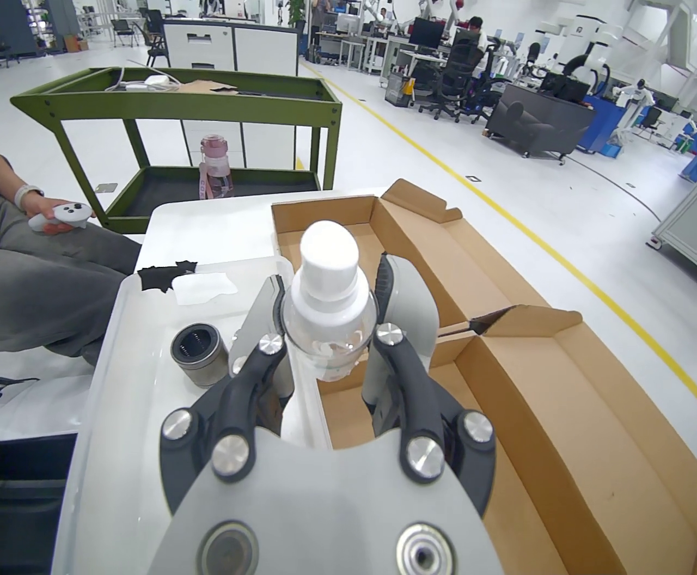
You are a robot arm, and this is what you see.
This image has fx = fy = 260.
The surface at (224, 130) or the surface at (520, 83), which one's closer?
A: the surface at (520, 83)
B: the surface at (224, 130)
B: the surface at (224, 130)

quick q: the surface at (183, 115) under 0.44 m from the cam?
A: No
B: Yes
A: No

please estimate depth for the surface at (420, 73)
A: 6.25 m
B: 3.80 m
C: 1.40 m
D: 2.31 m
B: 3.80 m

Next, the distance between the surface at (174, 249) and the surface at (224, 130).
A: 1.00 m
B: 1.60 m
B: 1.60 m

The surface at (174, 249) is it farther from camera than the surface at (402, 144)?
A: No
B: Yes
A: No

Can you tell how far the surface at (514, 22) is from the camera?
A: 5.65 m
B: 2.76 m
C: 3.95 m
C: 3.95 m

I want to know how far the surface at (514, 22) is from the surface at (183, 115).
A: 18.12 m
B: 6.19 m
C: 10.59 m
B: 6.19 m

